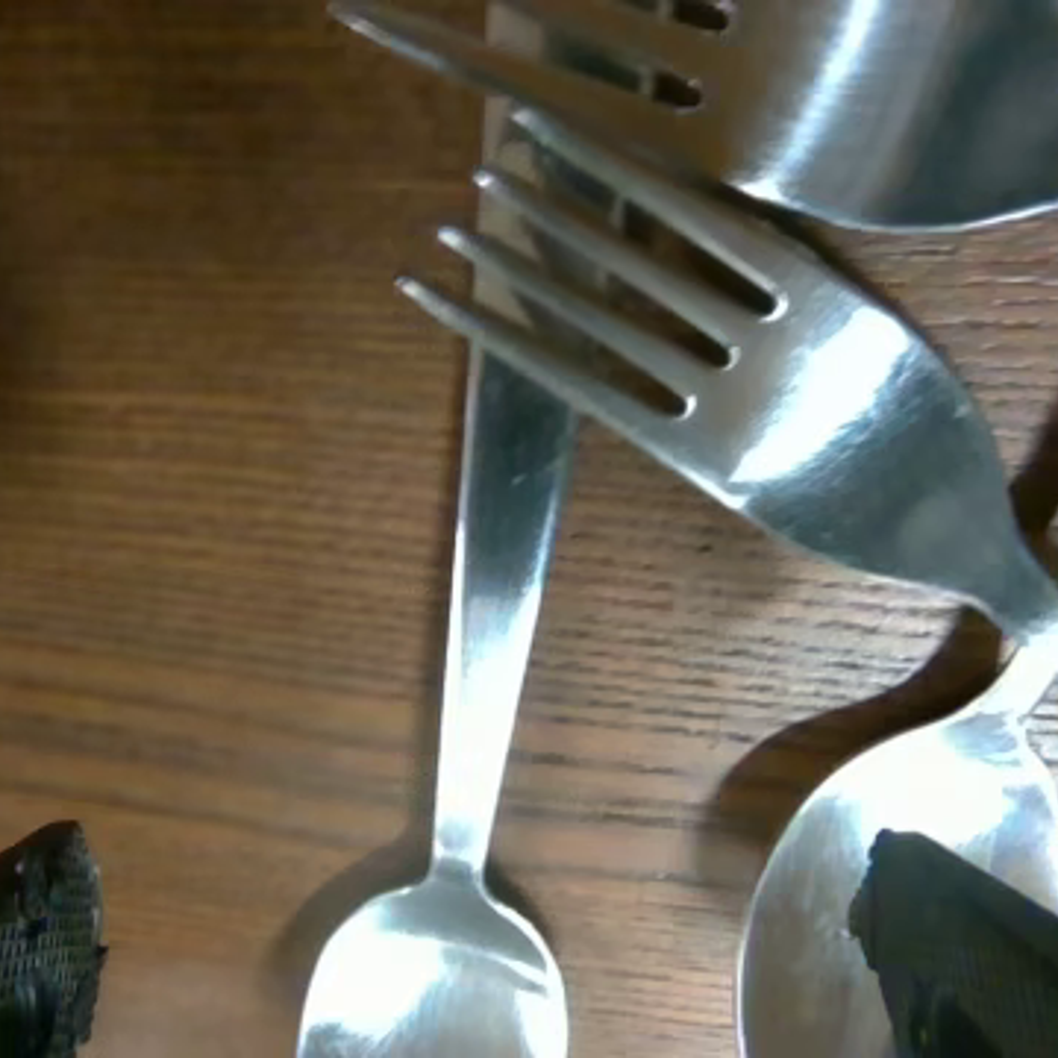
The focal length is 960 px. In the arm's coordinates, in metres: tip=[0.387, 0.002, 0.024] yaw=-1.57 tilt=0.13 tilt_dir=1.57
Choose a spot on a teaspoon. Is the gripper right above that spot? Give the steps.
Teaspoon: at (501, 648)
Spot straight below the gripper: (508, 692)
Error right in the image ≈ -0.001 m
Error up in the image ≈ 0.007 m
Image right, in the arm's axes = (cos(yaw), sin(yaw)) = (cos(-1.57), sin(-1.57)) = (0.001, -1.000)
Image up, in the arm's axes = (-sin(yaw), cos(yaw)) = (1.000, 0.001)
Move = error right × image right + error up × image up = -0.001 × (0.001, -1.000) + 0.007 × (1.000, 0.001) = (0.007, 0.001) m
New position = tip + move = (0.387, 0.002) + (0.007, 0.001) = (0.394, 0.003) m
Distance to move = √(0.007² + 0.001²) = 0.007 m
Lined up (within 0.02 m)? 0.007 < 0.02, so yes
